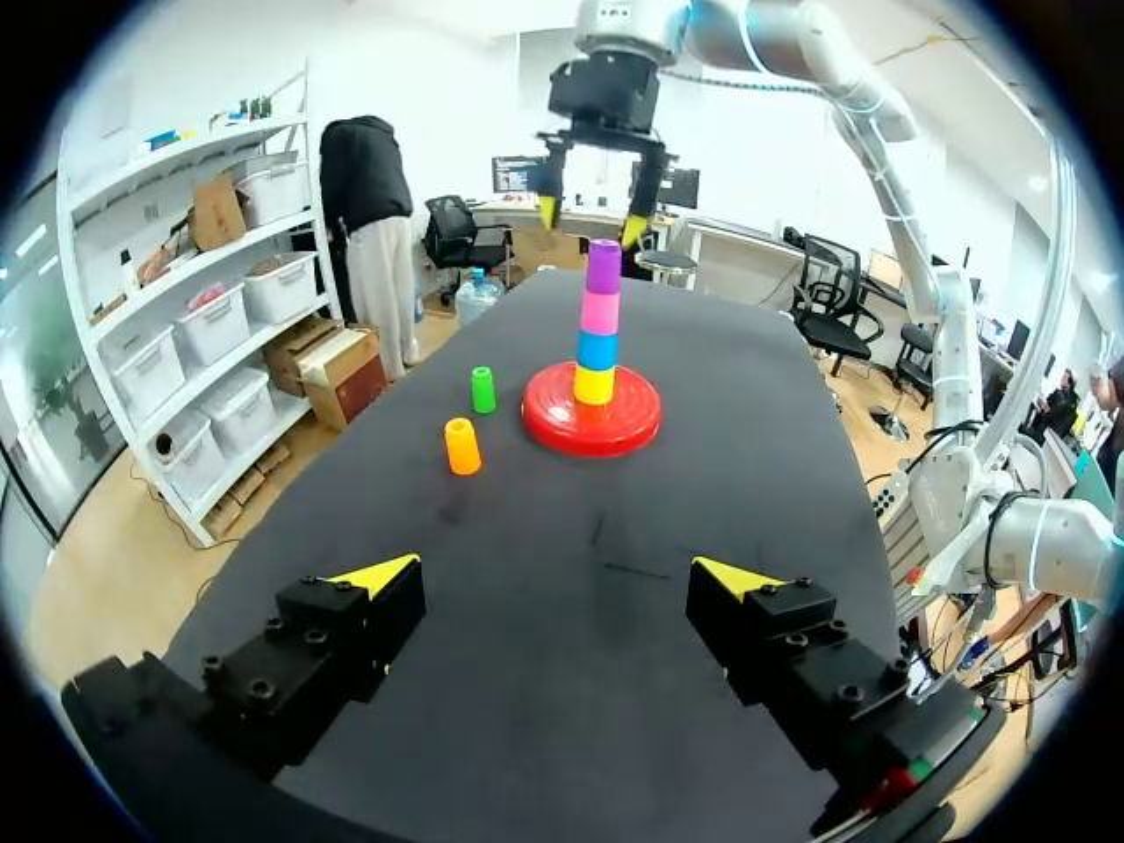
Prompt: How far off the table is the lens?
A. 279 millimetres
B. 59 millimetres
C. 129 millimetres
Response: A. 279 millimetres

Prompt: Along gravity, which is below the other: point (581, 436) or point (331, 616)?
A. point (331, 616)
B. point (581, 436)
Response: B. point (581, 436)

